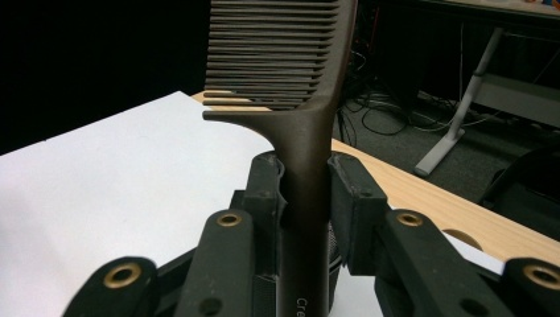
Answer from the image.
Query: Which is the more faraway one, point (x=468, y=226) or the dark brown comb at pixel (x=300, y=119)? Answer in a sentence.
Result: For point (x=468, y=226) versus the dark brown comb at pixel (x=300, y=119), the deeper object is point (x=468, y=226).
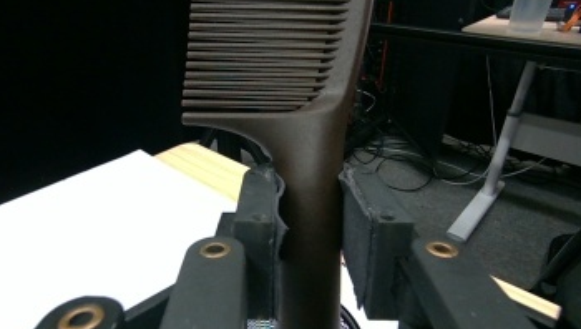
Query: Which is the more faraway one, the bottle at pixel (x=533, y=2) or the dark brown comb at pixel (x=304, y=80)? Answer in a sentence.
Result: For the bottle at pixel (x=533, y=2) versus the dark brown comb at pixel (x=304, y=80), the deeper object is the bottle.
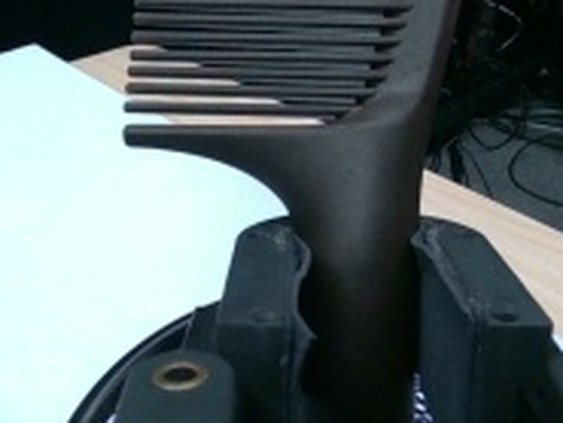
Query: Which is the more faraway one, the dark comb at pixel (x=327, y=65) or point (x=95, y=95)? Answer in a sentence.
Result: For the dark comb at pixel (x=327, y=65) versus point (x=95, y=95), the deeper object is point (x=95, y=95).
